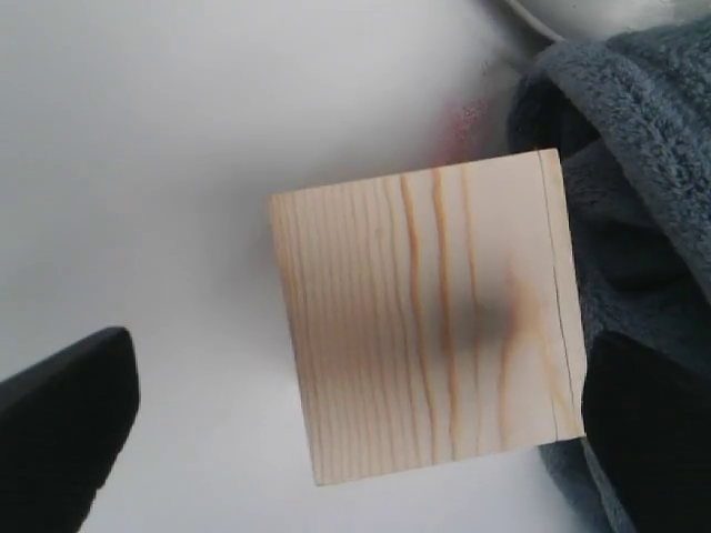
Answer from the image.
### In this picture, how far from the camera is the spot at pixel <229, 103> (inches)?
~8.5 in

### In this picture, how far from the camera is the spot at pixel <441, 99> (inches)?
~8.7 in

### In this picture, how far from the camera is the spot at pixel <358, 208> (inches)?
~5.7 in

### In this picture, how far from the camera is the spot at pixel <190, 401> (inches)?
~8.8 in

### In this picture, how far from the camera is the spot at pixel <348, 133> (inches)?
~8.7 in

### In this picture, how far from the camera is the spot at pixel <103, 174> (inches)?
~8.5 in

